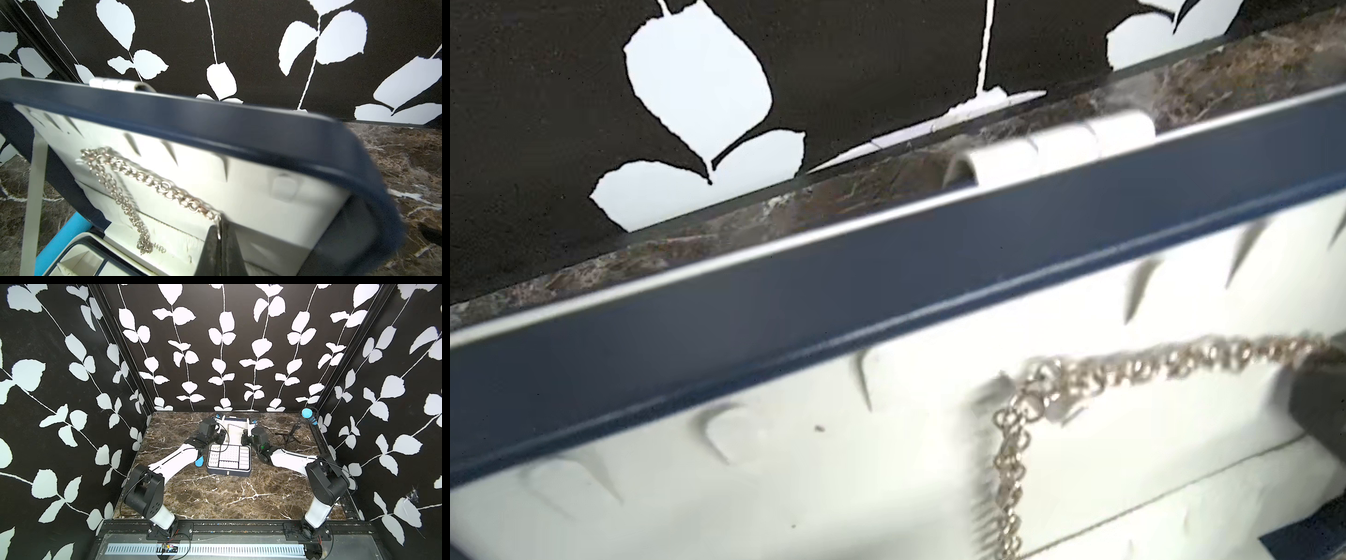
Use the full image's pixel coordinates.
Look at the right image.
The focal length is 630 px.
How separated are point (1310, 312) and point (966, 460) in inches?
3.47

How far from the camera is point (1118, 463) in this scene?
0.152 m

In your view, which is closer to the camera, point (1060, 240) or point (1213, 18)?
point (1060, 240)

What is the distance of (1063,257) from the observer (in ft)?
0.328

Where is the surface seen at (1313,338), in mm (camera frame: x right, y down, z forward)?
(102, 13, 146)

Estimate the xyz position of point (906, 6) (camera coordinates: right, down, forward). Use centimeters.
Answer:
(0.7, -15.3, 40.7)

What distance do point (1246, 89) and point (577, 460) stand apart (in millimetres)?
515

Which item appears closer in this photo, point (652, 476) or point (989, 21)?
point (652, 476)

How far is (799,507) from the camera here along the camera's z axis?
125 mm

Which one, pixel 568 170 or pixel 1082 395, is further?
pixel 568 170

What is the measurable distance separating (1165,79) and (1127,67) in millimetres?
47

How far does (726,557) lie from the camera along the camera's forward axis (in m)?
0.127

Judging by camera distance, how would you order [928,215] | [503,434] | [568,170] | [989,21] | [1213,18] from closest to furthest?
1. [503,434]
2. [928,215]
3. [568,170]
4. [989,21]
5. [1213,18]

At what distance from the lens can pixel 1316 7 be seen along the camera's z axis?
1.794 ft

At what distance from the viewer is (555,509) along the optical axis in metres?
0.107

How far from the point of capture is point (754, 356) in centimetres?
9.3

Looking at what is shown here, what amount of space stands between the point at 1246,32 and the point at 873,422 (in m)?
0.551

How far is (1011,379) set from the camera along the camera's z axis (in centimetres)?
12.2

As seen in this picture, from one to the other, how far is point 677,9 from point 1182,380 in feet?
1.065

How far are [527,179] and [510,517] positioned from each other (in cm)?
33.6

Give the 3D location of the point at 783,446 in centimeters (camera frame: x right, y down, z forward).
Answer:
(-2.0, 2.8, 11.3)

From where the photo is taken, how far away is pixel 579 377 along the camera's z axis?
0.308 feet

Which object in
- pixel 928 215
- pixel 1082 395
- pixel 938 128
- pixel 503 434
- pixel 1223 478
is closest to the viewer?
pixel 503 434
